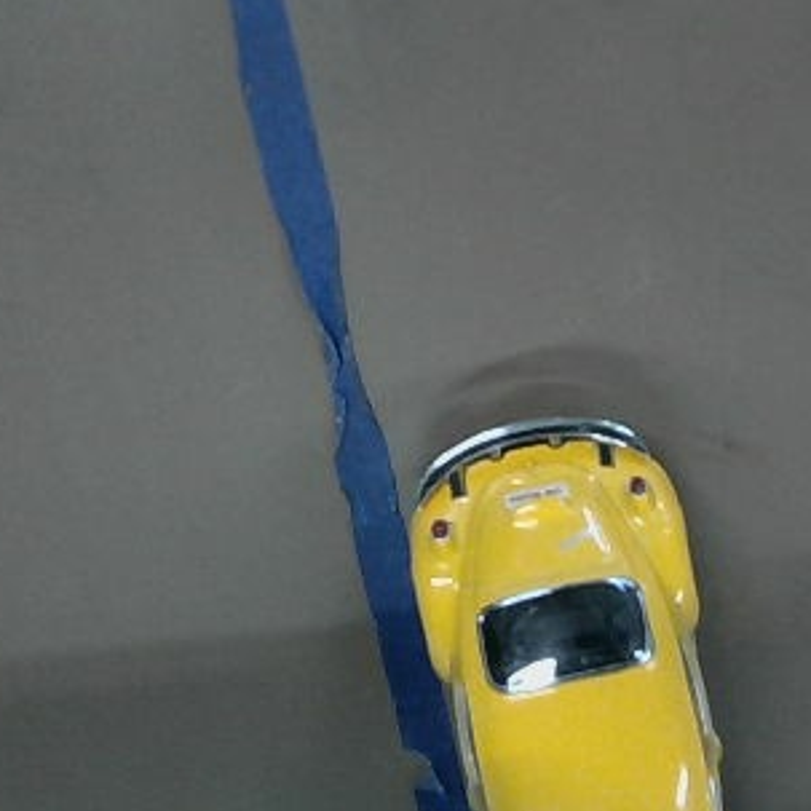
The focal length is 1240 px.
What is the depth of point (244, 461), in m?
0.223
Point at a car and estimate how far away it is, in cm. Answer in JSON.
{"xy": [550, 539], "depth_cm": 20.4}
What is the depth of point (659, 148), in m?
0.209
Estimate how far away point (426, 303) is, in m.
0.215
